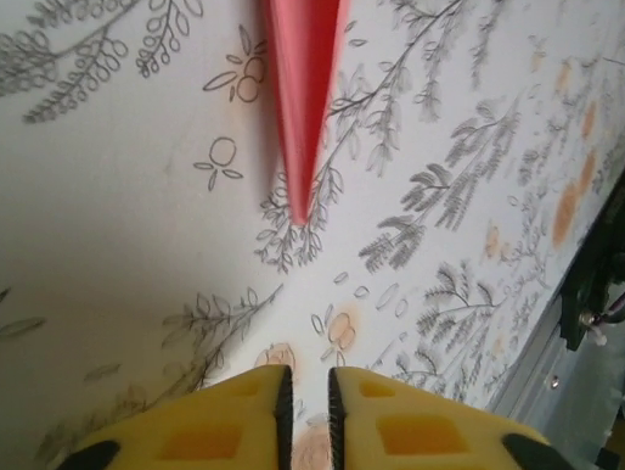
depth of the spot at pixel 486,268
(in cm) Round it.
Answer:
The depth is 20 cm.
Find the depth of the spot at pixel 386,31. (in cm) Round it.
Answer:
Somewhere near 11 cm.
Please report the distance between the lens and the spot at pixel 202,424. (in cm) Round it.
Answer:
It's roughly 7 cm from the lens.
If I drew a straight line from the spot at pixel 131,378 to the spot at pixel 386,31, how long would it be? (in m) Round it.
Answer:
About 0.10 m.
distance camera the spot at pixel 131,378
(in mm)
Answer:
The spot at pixel 131,378 sits about 85 mm away.
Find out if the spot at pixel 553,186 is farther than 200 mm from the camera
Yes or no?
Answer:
Yes
